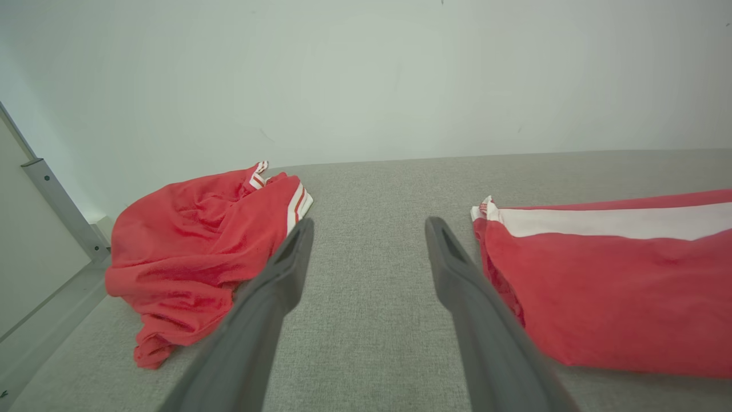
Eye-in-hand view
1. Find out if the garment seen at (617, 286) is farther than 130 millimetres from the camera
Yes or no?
Yes.
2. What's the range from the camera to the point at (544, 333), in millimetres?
About 186 millimetres.
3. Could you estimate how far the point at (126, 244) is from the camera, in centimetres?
About 26.7 centimetres.
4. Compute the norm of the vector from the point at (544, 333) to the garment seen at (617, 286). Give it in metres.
About 0.074 metres.
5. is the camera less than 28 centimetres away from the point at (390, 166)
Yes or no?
No.
